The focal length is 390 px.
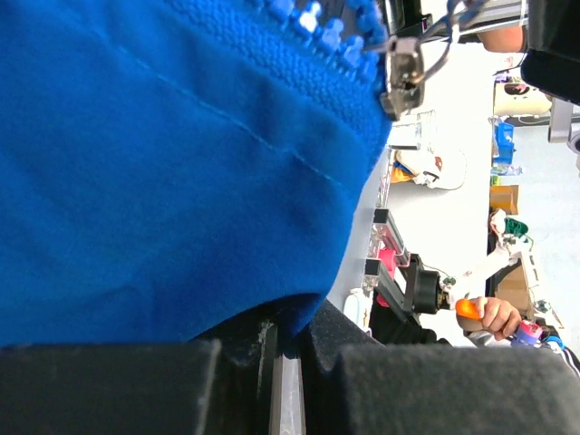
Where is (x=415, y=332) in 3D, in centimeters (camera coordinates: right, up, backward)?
(34.5, -31.4, -106.3)

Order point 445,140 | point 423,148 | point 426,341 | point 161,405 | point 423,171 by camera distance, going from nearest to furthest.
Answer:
point 161,405 < point 423,148 < point 426,341 < point 423,171 < point 445,140

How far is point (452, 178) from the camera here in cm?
240.5

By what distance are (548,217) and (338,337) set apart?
9.321ft

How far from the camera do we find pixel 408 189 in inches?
100.21

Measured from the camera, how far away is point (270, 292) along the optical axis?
107 mm

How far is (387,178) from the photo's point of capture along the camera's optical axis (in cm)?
86.3

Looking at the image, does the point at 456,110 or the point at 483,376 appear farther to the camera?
the point at 456,110

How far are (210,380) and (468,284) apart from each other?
3.381 feet

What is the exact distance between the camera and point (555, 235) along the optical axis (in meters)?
2.355

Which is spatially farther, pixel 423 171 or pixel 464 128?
pixel 464 128

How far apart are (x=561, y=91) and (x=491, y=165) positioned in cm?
282.9

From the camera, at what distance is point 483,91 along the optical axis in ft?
8.843

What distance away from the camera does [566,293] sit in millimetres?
2194

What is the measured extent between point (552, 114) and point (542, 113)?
2.378 metres

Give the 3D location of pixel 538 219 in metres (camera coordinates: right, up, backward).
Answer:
(1.569, -0.014, -2.427)

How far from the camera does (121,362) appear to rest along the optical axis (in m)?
0.033
